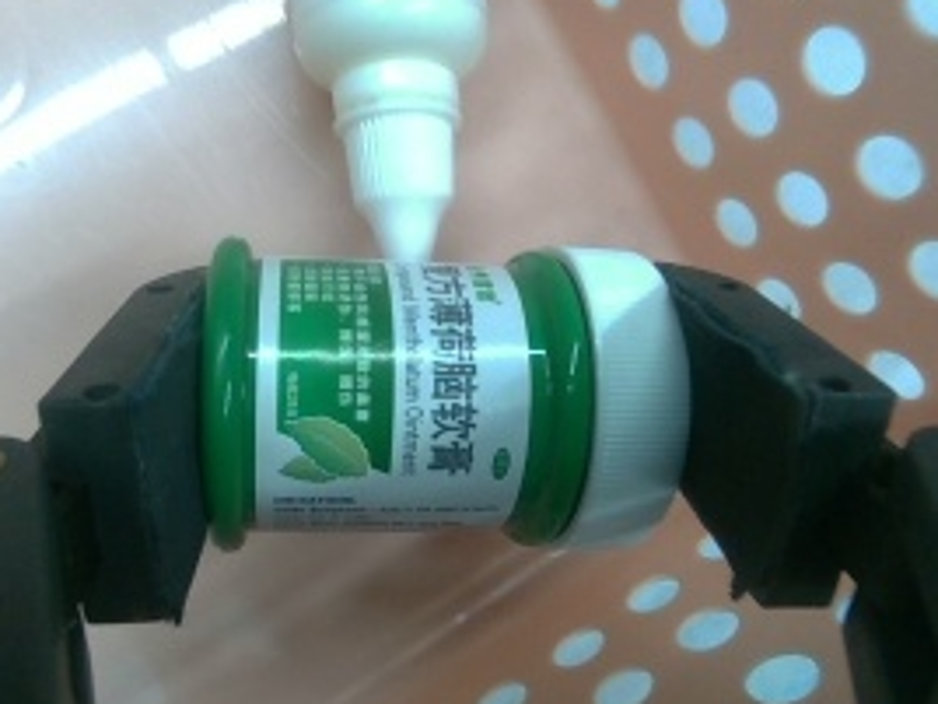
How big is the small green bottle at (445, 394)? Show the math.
Actual size ~ 5.2 cm
Endpoints: (201, 394), (687, 394)
Apparent size = 687 - 201 = 486 px
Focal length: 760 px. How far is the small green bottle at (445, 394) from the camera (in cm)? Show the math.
Depth = focal length * actual size / apparent size = 760 * 5.2 / 486 = 8.1 cm
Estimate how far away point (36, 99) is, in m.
0.13
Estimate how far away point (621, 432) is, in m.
0.08
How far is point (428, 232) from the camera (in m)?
0.12
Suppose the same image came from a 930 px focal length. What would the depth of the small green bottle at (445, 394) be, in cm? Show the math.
Depth = focal length * actual size / apparent size = 930 * 5.2 / 486 = 10.0 cm
